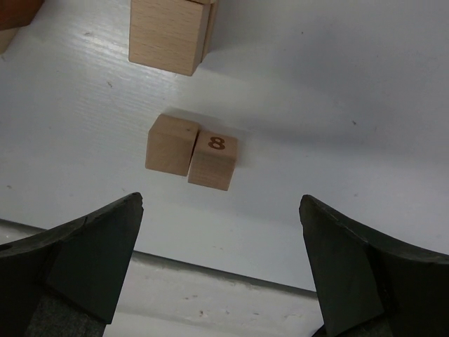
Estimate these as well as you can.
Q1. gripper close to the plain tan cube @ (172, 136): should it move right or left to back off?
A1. Right.

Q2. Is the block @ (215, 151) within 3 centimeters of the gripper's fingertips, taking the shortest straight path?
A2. No.

